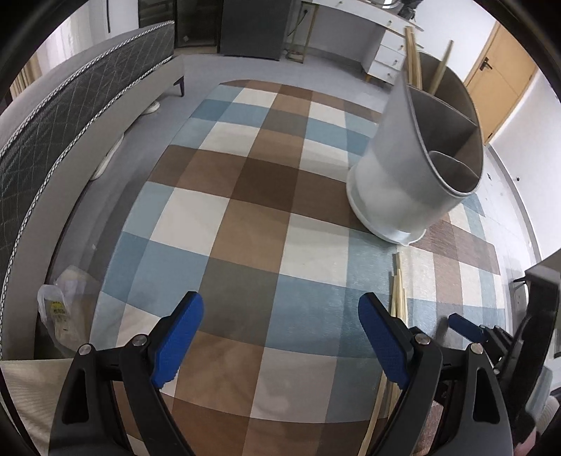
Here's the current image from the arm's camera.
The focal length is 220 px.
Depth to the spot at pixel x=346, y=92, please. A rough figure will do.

1137 mm

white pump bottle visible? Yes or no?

No

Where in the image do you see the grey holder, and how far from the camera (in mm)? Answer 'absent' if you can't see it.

x=420, y=168, 127 mm

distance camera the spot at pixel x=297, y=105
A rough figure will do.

312 mm

